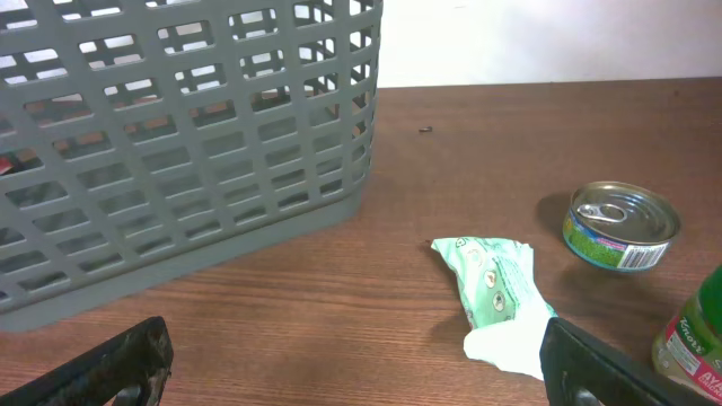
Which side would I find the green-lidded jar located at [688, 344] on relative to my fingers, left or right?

Right

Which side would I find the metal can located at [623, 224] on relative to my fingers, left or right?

Right

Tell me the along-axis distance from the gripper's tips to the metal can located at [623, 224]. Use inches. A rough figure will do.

About 7in

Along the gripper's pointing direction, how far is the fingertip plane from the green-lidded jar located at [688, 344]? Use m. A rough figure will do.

About 0.07m

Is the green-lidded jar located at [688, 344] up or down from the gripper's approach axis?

Down

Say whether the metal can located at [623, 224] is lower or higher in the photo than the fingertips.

Higher

